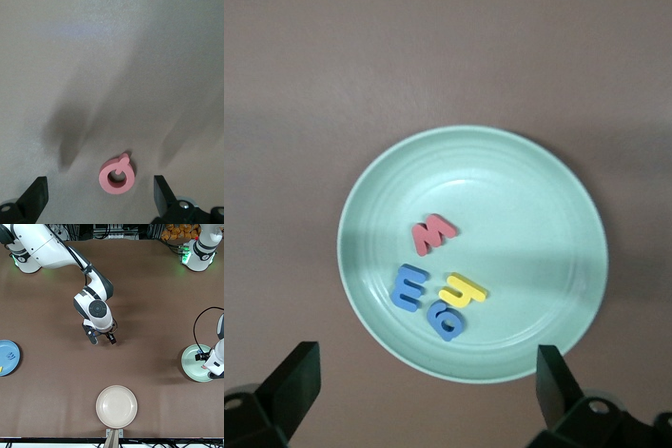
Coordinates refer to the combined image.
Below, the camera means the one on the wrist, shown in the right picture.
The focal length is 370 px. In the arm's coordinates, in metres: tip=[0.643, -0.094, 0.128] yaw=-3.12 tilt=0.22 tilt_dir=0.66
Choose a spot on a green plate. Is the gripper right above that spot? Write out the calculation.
Green plate: pixel (546, 229)
Going straight down, the gripper lands at: (469, 265)
Gap right in the picture ≈ 0.059 m
Gap up in the picture ≈ 0.031 m
Picture right, in the arm's axes = (cos(yaw), sin(yaw)) = (cos(-3.12), sin(-3.12)) = (-1.000, -0.022)
Picture up, in the arm's axes = (-sin(yaw), cos(yaw)) = (0.022, -1.000)
Move = gap right * picture right + gap up * picture up = 0.059 * (-1.000, -0.022) + 0.031 * (0.022, -1.000) = (-0.058, -0.032) m
New position = tip + move = (0.643, -0.094) + (-0.058, -0.032) = (0.585, -0.126) m
Distance to move = sqrt((-0.058)^2 + (-0.032)^2) = 0.066 m
Lined up (within 0.02 m)? 0.066 >= 0.02, so no
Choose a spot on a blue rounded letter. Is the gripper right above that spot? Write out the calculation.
Blue rounded letter: pixel (445, 321)
Going straight down, the gripper lands at: (469, 265)
Gap right in the picture ≈ -0.020 m
Gap up in the picture ≈ -0.051 m
Picture right, in the arm's axes = (cos(yaw), sin(yaw)) = (cos(-3.12), sin(-3.12)) = (-1.000, -0.022)
Picture up, in the arm's axes = (-sin(yaw), cos(yaw)) = (0.022, -1.000)
Move = gap right * picture right + gap up * picture up = -0.020 * (-1.000, -0.022) + (-0.051) * (0.022, -1.000) = (0.019, 0.051) m
New position = tip + move = (0.643, -0.094) + (0.019, 0.051) = (0.662, -0.043) m
Distance to move = sqrt(0.019^2 + 0.051^2) = 0.054 m
Lined up (within 0.02 m)? 0.054 >= 0.02, so no
